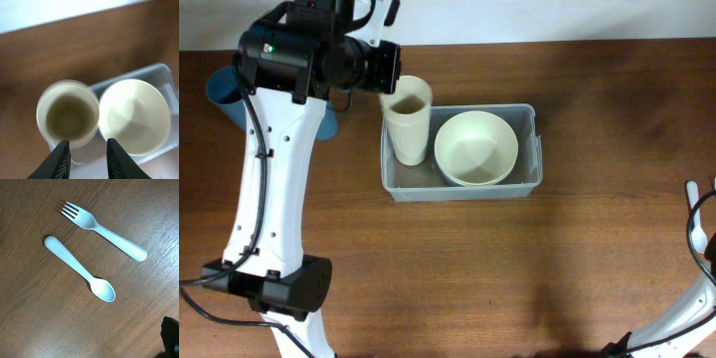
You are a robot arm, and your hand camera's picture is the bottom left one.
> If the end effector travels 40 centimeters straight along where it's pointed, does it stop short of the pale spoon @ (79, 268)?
No.
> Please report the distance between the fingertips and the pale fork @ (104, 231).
About 19.3 centimeters.
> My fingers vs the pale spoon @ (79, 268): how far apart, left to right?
Right by 0.6 centimeters.
